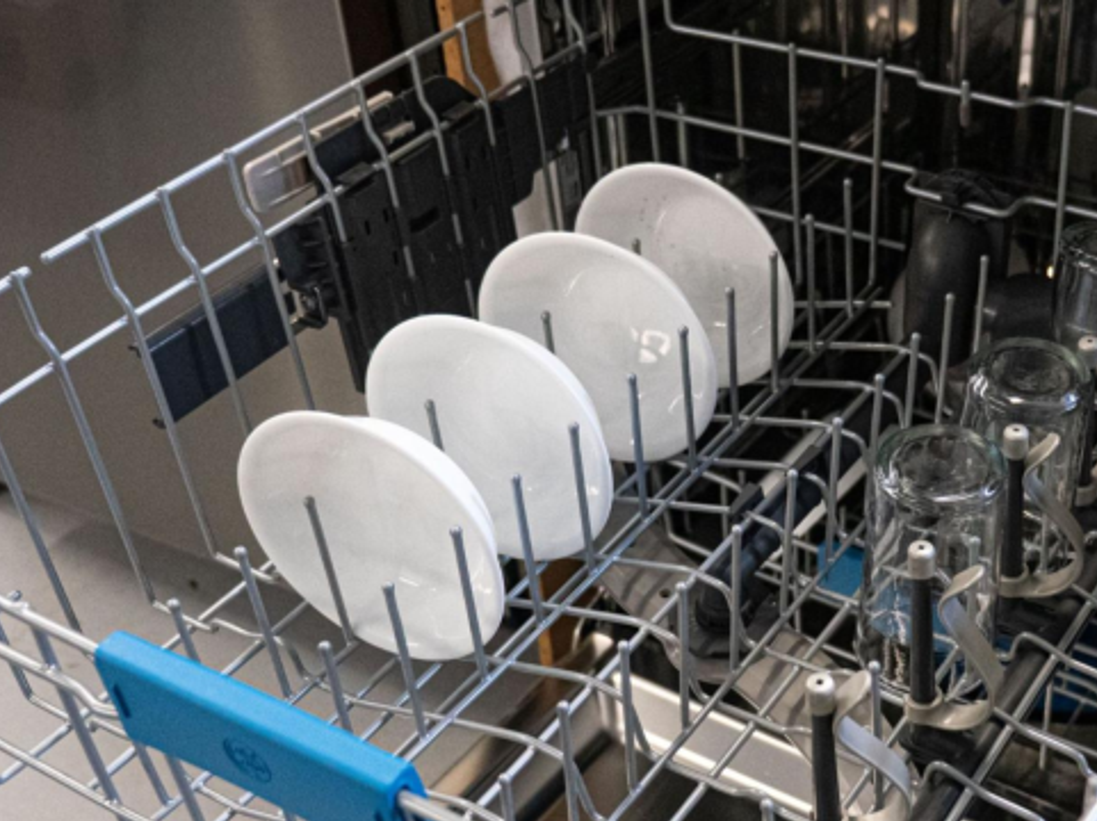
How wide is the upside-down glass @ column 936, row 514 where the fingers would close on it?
about 5.9 cm
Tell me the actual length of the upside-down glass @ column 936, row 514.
about 11.6 cm
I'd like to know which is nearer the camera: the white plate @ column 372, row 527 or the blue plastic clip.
the blue plastic clip
